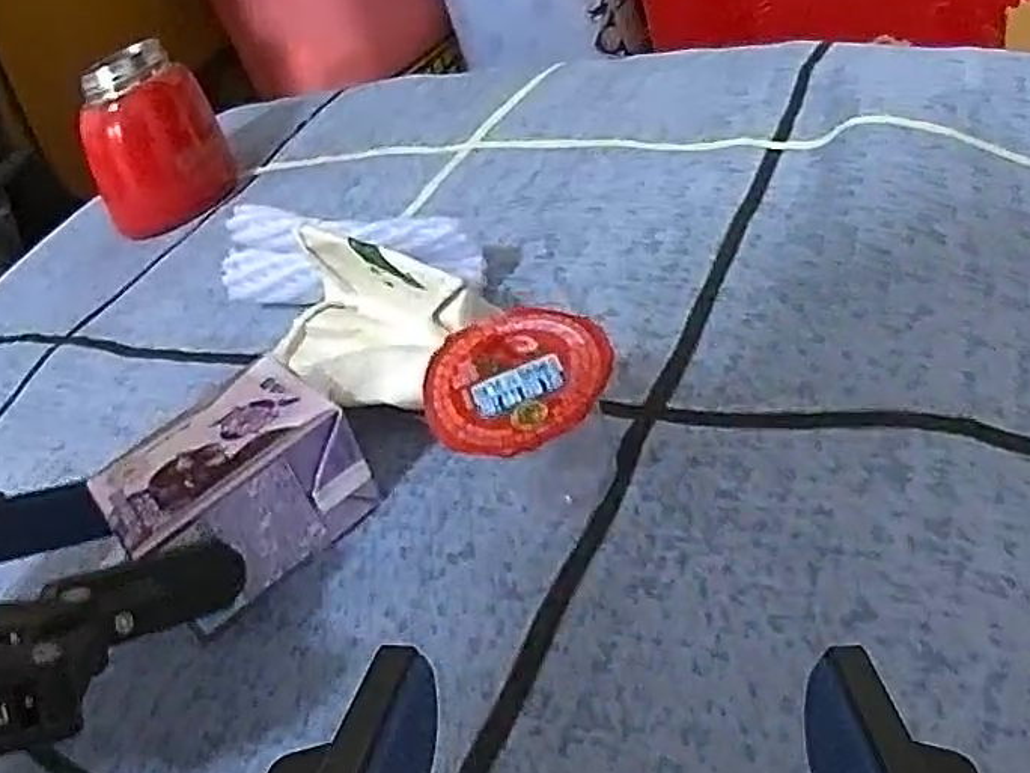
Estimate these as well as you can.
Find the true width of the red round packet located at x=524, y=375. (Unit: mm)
48
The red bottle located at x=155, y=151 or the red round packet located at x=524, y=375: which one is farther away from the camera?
red bottle
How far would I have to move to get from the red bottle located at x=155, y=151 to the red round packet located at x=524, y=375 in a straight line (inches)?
14.2
